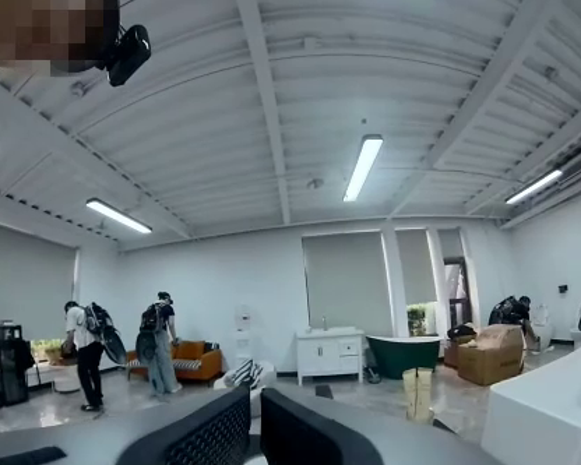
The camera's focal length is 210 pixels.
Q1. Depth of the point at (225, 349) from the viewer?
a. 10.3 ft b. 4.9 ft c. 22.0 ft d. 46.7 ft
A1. a

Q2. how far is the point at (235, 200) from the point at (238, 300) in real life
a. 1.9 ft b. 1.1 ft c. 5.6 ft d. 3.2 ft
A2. c

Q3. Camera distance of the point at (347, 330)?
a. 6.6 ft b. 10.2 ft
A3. b

